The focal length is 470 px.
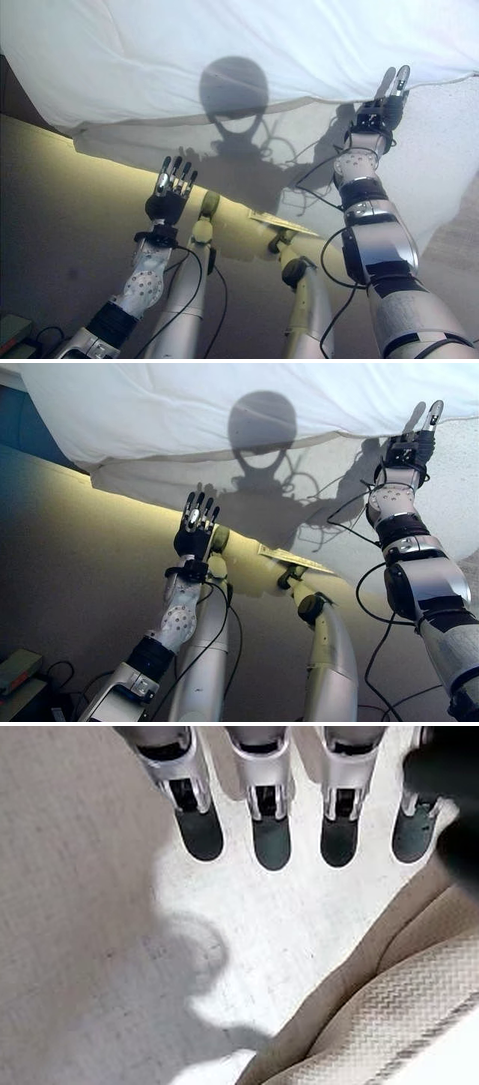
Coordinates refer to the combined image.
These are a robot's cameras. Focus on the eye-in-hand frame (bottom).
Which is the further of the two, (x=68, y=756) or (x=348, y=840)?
(x=68, y=756)

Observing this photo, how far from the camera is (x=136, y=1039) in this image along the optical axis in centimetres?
23.9

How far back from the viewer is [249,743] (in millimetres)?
139

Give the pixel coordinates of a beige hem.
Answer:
(313, 1063)

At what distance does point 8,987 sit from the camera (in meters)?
0.23

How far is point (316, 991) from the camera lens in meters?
0.25

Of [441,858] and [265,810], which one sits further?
[265,810]

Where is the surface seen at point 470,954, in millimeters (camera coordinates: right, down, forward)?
(104, 21, 203)

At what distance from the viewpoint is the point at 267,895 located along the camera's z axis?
246 millimetres

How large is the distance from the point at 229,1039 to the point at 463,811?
0.666 ft

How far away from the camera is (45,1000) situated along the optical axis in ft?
0.77

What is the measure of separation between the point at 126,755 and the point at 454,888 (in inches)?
6.92

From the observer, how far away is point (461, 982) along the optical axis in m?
0.20

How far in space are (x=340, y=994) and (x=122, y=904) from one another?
0.402 ft

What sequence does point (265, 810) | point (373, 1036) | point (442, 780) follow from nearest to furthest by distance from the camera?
point (442, 780), point (265, 810), point (373, 1036)

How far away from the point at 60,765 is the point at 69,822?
0.084 feet

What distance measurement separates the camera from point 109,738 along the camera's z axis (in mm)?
244

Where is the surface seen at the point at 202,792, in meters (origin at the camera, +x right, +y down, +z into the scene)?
(-0.010, -0.032, 0.147)
